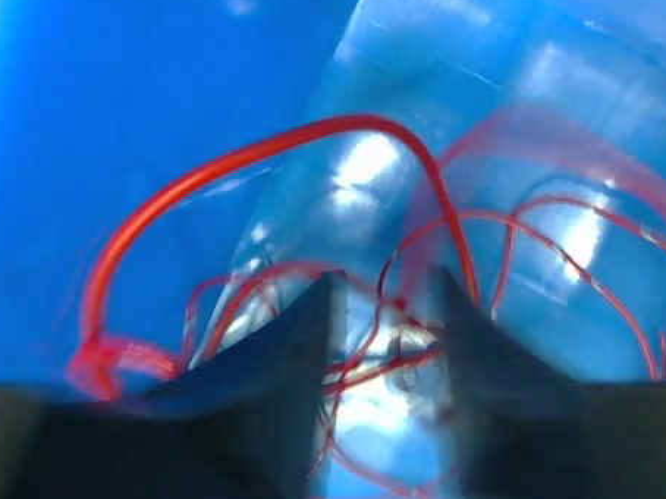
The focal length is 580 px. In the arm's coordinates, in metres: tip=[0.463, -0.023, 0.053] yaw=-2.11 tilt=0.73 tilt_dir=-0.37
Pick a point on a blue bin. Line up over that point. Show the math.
Blue bin: pixel (398, 11)
Spot straight below the gripper: (397, 264)
Offset right in the picture ≈ 0.002 m
Offset up in the picture ≈ 0.069 m
Picture right, in the arm's axes = (cos(yaw), sin(yaw)) = (cos(-2.11), sin(-2.11)) = (-0.513, -0.858)
Picture up, in the arm's axes = (-sin(yaw), cos(yaw)) = (0.858, -0.513)
Move = offset right × picture right + offset up × picture up = 0.002 × (-0.513, -0.858) + 0.069 × (0.858, -0.513) = (0.058, -0.037) m
New position = tip + move = (0.463, -0.023) + (0.058, -0.037) = (0.521, -0.060) m
Length of the move = √(0.058² + (-0.037)²) = 0.069 m
Lined up to begin with (within 0.02 m)? 0.069 ≥ 0.02, so no
